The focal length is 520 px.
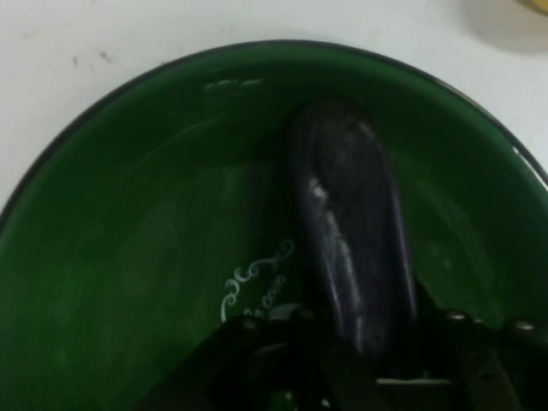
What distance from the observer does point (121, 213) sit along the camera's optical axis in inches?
7.89

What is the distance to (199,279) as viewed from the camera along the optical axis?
20.2 cm

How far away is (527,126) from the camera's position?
0.21 meters

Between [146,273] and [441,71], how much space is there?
0.14 m

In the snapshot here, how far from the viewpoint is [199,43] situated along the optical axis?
211mm

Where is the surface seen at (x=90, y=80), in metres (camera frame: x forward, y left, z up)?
(0.208, 0.074, 0.050)

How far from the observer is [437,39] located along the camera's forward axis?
21.7 centimetres

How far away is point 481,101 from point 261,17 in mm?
96

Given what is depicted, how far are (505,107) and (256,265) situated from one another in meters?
0.12

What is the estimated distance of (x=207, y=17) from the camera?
213 mm

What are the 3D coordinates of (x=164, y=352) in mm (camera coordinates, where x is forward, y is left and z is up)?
(198, 42, -56)

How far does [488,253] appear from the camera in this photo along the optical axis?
208mm

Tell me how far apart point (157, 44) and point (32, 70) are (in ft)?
0.17

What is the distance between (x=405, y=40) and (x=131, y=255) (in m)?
0.14

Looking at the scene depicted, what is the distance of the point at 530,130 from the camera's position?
213 millimetres

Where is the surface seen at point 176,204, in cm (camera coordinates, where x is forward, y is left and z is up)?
(20.5, 3.9, 0.0)

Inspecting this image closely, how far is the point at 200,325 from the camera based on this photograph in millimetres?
200

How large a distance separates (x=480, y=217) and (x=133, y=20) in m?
0.16
